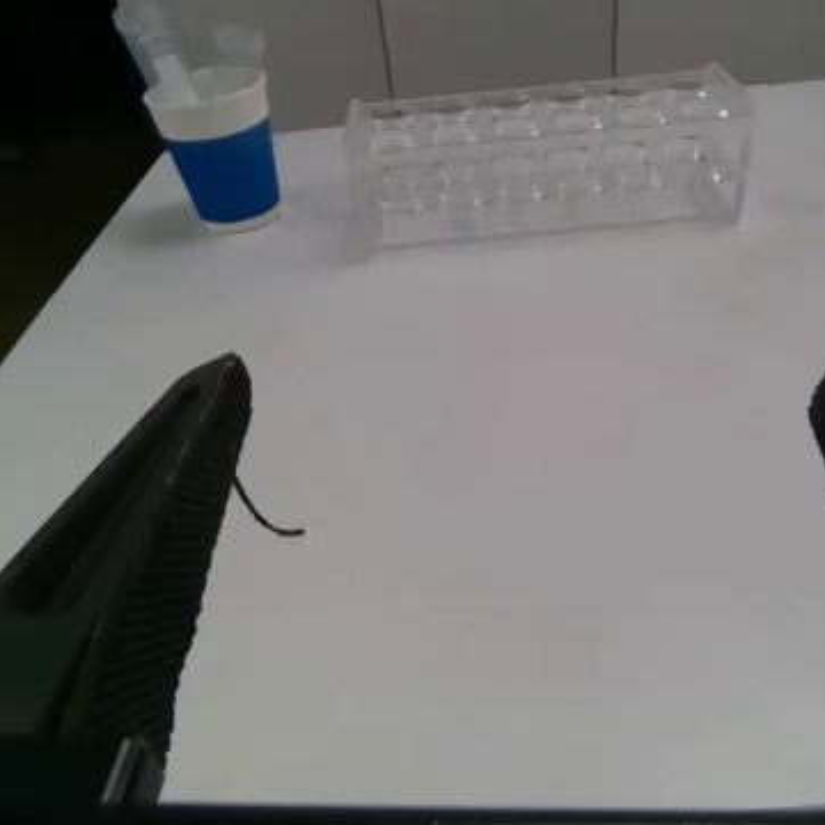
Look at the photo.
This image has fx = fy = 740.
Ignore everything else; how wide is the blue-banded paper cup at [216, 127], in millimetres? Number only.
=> 63
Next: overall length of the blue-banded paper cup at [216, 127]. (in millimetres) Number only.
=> 99
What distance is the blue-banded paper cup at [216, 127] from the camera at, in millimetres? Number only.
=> 459
